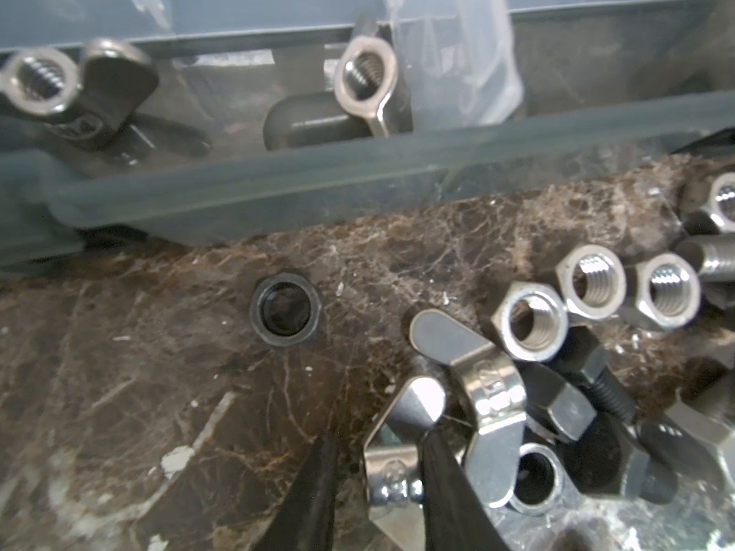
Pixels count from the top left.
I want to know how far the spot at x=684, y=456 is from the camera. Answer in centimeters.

9.3

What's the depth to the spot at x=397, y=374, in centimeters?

10.4

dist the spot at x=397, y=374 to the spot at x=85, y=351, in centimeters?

9.6

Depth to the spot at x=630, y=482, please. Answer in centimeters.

8.5

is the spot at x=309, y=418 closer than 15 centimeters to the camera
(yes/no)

yes

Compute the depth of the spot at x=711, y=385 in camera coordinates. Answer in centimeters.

11.0

